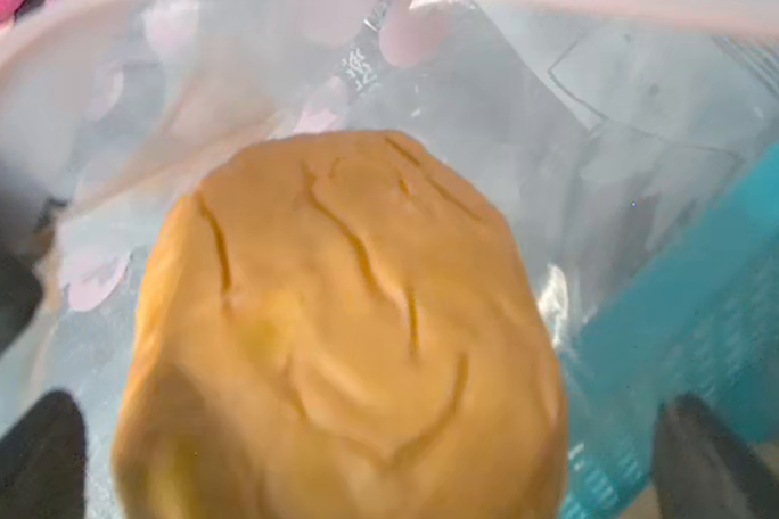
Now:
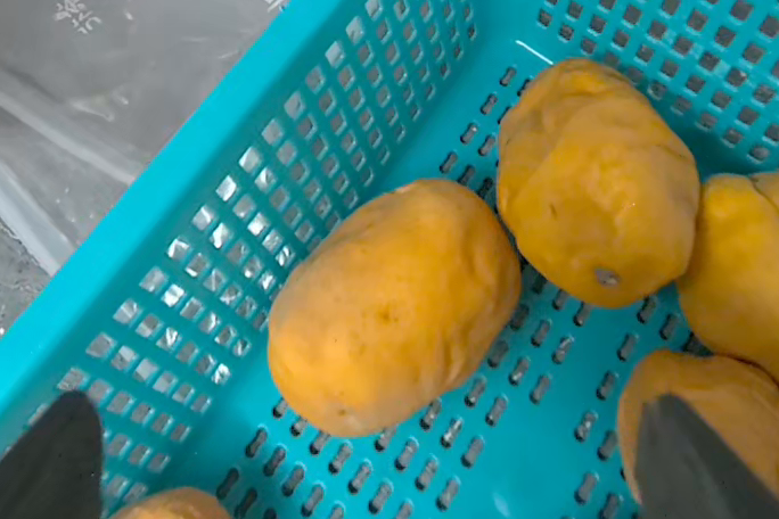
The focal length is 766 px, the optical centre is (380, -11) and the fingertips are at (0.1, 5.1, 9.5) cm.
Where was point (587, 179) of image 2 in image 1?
out of view
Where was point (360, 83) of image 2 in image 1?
[743, 321]
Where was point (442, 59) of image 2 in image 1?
out of view
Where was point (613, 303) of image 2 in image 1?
out of view
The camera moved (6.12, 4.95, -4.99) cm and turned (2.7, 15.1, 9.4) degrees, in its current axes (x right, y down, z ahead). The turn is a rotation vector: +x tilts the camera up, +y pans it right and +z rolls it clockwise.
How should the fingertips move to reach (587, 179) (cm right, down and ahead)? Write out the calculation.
Match in image 1: out of view, so can't triangulate
Depth ~ 23.9 cm
Right of the camera ~ 6.5 cm
Down from the camera ~ 5.5 cm
From the fingertips = (right, down, depth) - fingertips = (6.5, 5.5, 23.9) - (0.1, 5.1, 9.5) = (6.4, 0.4, 14.4) cm
Between the fingers? no
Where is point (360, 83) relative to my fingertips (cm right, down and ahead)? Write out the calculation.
Match in image 1: (743, 321)
Lens distortion: small
With the camera's turn undone = (743, 321) rotated by (-2.7, -15.1, -9.4) degrees = (571, 288)
Parallax in x = 571 - 360 = 211 px
Pixels from centre = 571 - 380 = 191 px
Depth = (focal length * move right - pixels from centre * move ahead) / parallax = (766 * 6.12 - 191 * (-4.99)) / 211 = (4687.92 - (-953.09)) / 211 = 5641.01 / 211 = 26.7 cm
Right of the camera ~ -0.7 cm
Down from the camera ~ 3.1 cm
From the fingertips = (right, down, depth) - fingertips = (-0.7, 3.1, 26.7) - (0.1, 5.1, 9.5) = (-0.8, -2.0, 17.2) cm
Between the fingers? no
